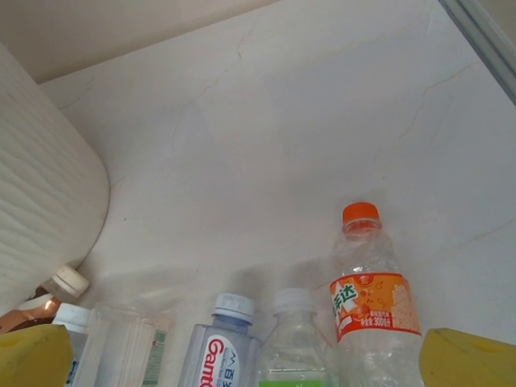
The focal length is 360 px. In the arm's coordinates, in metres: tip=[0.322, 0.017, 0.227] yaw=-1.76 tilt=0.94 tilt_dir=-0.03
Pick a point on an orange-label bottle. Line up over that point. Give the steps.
Orange-label bottle: at (371, 301)
Spot straight below the gripper: (295, 372)
Offset right in the picture: about 0.054 m
Offset up in the picture: about 0.044 m
Picture right, in the arm's axes = (cos(yaw), sin(yaw)) = (cos(-1.76), sin(-1.76)) = (-0.188, -0.982)
Picture up, in the arm's axes = (-sin(yaw), cos(yaw)) = (0.982, -0.188)
Move = offset right * picture right + offset up * picture up = 0.054 * (-0.188, -0.982) + 0.044 * (0.982, -0.188) = (0.033, -0.061) m
Goal = tip + move = (0.322, 0.017) + (0.033, -0.061) = (0.355, -0.044) m
Length of the move = sqrt(0.033^2 + (-0.061)^2) = 0.069 m
Lined up already (within 0.02 m)? 0.069 >= 0.02, so no
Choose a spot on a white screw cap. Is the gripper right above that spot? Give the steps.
White screw cap: at (233, 306)
Spot straight below the gripper: (295, 372)
Offset right in the picture: about -0.047 m
Offset up in the picture: about 0.048 m
Picture right, in the arm's axes = (cos(yaw), sin(yaw)) = (cos(-1.76), sin(-1.76)) = (-0.188, -0.982)
Picture up, in the arm's axes = (-sin(yaw), cos(yaw)) = (0.982, -0.188)
Move = offset right * picture right + offset up * picture up = -0.047 * (-0.188, -0.982) + 0.048 * (0.982, -0.188) = (0.056, 0.037) m
Goal = tip + move = (0.322, 0.017) + (0.056, 0.037) = (0.378, 0.054) m
Length of the move = sqrt(0.056^2 + 0.037^2) = 0.067 m
Lined up (within 0.02 m)? 0.067 >= 0.02, so no
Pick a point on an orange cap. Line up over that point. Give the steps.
Orange cap: at (356, 211)
Spot straight below the gripper: (295, 372)
Offset right in the picture: about 0.056 m
Offset up in the picture: about 0.127 m
Picture right, in the arm's axes = (cos(yaw), sin(yaw)) = (cos(-1.76), sin(-1.76)) = (-0.188, -0.982)
Picture up, in the arm's axes = (-sin(yaw), cos(yaw)) = (0.982, -0.188)
Move = offset right * picture right + offset up * picture up = 0.056 * (-0.188, -0.982) + 0.127 * (0.982, -0.188) = (0.114, -0.079) m
Goal = tip + move = (0.322, 0.017) + (0.114, -0.079) = (0.436, -0.062) m
Length of the move = sqrt(0.114^2 + (-0.079)^2) = 0.139 m
Lined up already (within 0.02 m)? 0.139 >= 0.02, so no
